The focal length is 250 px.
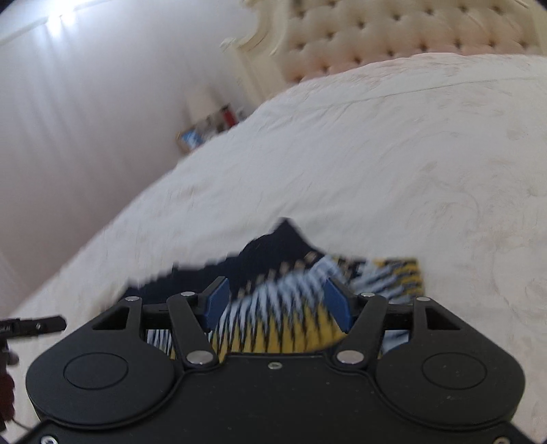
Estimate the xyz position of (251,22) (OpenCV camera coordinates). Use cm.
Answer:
(-13.8, -108.7, 103.6)

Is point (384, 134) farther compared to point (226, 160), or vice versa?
point (226, 160)

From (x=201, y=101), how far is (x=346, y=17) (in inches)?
40.12

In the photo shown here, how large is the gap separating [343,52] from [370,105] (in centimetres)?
52.8

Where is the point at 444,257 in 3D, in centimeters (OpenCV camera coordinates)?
(15.2, 2.8, 19.7)

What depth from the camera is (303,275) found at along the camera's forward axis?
23.0 centimetres

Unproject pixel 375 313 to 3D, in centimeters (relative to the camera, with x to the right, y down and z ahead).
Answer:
(3.3, 2.9, 7.8)

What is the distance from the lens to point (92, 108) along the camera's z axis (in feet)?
3.481

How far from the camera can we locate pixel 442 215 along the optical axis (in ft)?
0.755

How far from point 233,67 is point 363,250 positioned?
1.408 metres

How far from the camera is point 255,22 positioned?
103.0 centimetres

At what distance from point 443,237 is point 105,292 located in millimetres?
529

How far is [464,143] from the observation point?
30.0 centimetres

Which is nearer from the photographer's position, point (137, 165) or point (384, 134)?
point (384, 134)

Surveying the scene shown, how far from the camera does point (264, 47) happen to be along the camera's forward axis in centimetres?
108.5

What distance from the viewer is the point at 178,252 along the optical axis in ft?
1.299

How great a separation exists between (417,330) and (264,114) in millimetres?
973

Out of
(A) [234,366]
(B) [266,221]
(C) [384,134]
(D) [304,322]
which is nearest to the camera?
(A) [234,366]

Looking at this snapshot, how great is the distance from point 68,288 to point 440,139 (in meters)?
0.860

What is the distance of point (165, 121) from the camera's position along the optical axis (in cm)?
143.7

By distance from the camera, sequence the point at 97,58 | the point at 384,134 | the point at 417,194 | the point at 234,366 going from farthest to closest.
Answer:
1. the point at 97,58
2. the point at 384,134
3. the point at 417,194
4. the point at 234,366

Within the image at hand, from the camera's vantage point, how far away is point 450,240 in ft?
0.673

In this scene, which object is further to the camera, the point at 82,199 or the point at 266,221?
the point at 82,199
